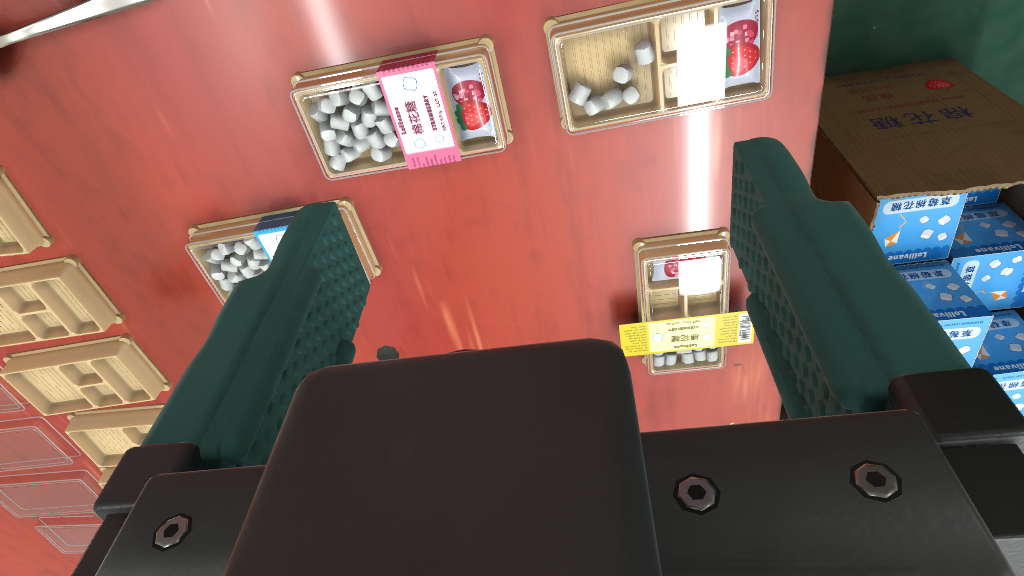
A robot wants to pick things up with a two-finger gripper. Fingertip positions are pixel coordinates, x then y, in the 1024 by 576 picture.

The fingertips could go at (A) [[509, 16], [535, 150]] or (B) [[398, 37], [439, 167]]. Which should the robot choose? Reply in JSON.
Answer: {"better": "B", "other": "misses"}

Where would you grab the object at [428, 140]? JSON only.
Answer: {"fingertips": [[383, 38], [425, 171]]}

